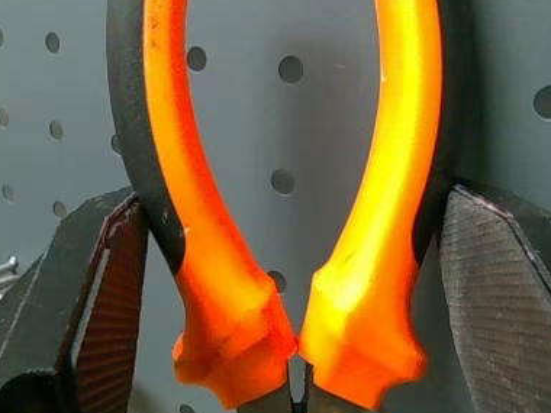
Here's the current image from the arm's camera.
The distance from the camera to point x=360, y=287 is 0.086 m.
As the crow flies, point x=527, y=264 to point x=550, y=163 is 0.044 m.
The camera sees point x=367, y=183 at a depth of 0.090 m.
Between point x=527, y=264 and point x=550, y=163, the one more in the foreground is point x=527, y=264.
